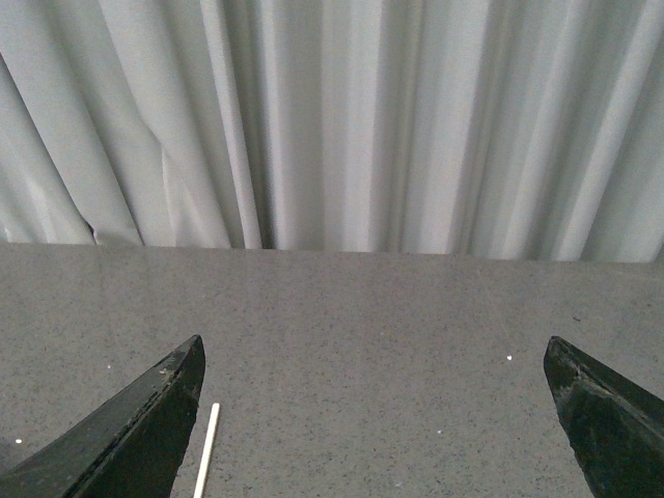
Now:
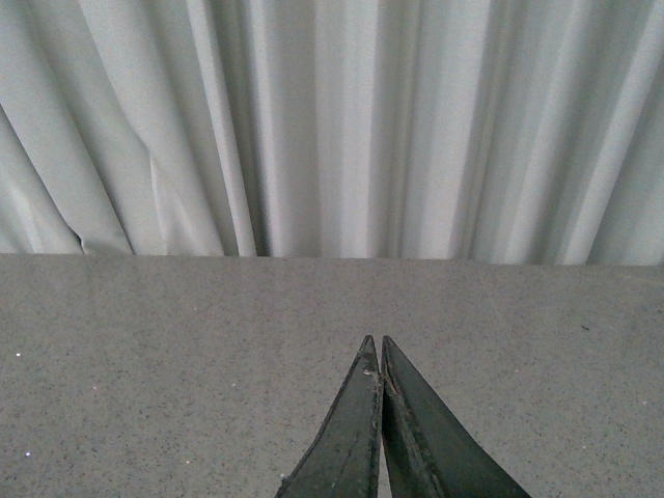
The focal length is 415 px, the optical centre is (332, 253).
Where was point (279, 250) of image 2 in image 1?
[284, 243]
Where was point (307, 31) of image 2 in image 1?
[314, 33]
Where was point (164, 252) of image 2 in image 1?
[173, 243]
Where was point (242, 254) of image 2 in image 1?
[248, 246]
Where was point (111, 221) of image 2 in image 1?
[123, 213]
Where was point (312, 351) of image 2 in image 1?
[315, 336]
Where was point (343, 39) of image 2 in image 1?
[349, 41]
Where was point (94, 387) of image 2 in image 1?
[108, 366]
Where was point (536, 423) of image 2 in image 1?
[526, 405]
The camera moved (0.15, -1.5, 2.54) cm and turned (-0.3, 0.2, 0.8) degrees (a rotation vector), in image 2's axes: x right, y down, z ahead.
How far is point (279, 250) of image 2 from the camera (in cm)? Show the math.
In image 1: (284, 243)
Lens distortion: small
Without the rotation = (284, 243) rotated by (0.3, -0.2, -0.8) degrees = (282, 242)
Disparity in y = 242 - 250 = -8 px, too small to triangulate
Depth ≈ 69.8 cm
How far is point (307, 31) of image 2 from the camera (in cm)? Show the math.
In image 1: (314, 33)
Lens distortion: small
Without the rotation = (314, 33) rotated by (0.3, -0.2, -0.8) degrees = (309, 30)
Disparity in x = 309 - 307 = 2 px, too small to triangulate
Depth ≈ 54.1 cm
